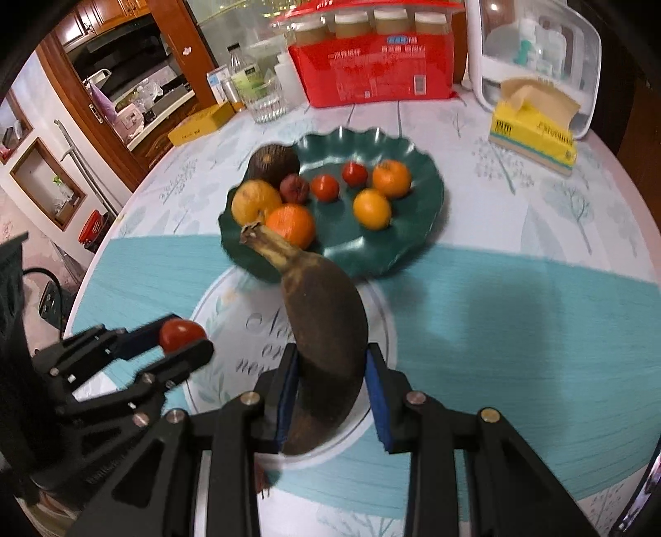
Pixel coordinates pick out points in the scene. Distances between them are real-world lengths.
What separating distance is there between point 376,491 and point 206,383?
0.554 feet

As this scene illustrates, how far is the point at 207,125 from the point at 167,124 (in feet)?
3.62

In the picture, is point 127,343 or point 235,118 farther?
point 235,118

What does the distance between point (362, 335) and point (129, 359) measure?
15.2 centimetres

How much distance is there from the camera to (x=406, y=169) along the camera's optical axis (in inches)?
8.72

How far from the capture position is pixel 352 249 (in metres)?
0.22

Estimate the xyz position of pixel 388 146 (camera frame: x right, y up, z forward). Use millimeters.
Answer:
(69, 167, 268)

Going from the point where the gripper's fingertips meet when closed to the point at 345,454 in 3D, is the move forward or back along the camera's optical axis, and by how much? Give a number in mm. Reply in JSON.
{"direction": "forward", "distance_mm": 20}

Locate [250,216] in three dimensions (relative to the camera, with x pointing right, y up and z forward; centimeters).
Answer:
(-7.8, 6.6, 23.0)

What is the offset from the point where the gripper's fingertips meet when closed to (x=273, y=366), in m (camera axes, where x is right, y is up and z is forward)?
(-0.048, -0.030, 0.064)

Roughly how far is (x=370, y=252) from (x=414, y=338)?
0.08 meters

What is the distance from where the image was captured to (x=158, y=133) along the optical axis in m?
1.04

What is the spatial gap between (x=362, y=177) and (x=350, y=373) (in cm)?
20.6

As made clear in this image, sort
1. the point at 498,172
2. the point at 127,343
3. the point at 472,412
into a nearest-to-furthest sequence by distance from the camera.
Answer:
the point at 127,343 → the point at 472,412 → the point at 498,172

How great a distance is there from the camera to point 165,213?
1.171ft

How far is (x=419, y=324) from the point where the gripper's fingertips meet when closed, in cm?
8.6

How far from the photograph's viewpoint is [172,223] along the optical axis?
1.090 ft

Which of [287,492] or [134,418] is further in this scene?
[287,492]

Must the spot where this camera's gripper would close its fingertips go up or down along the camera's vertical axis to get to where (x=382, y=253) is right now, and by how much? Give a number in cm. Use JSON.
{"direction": "up", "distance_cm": 6.2}

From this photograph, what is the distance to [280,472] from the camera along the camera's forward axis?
15.0cm

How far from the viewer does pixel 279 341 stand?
20.2 centimetres

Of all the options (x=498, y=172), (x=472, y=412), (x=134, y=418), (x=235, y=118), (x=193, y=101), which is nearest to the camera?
(x=134, y=418)

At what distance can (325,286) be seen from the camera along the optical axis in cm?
9.8

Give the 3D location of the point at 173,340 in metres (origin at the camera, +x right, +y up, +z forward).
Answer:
(-0.098, -0.035, 0.132)

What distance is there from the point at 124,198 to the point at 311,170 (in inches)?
59.37

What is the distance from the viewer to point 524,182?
224mm
